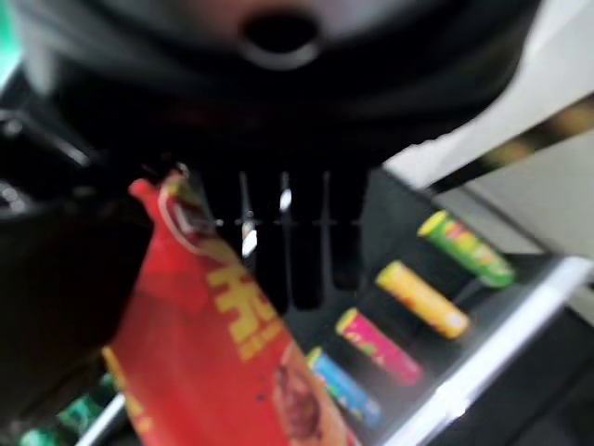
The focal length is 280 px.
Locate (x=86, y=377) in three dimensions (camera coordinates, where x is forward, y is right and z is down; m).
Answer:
(0.071, -0.053, 0.037)

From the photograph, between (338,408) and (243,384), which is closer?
(243,384)

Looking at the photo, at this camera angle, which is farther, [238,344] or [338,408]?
[338,408]

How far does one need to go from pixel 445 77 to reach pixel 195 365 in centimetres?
8.2

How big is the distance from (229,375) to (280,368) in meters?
0.017

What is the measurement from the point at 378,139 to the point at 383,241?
746 mm

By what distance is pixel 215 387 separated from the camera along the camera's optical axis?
0.072 m

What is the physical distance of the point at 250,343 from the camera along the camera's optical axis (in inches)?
3.16

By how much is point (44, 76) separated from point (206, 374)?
72 millimetres

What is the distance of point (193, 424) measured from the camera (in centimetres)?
7.0

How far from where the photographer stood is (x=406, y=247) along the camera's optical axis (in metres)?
0.759

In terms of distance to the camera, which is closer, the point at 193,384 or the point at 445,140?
the point at 193,384

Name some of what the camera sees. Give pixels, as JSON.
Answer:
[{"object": "red tube", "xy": [233, 353]}]

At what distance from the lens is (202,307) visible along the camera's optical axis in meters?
0.076

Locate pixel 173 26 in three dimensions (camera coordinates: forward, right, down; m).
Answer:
(0.041, -0.018, -0.030)

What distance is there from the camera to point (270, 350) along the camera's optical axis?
0.084 m

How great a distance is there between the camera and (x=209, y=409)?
0.071 m

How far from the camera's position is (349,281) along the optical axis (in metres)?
0.122
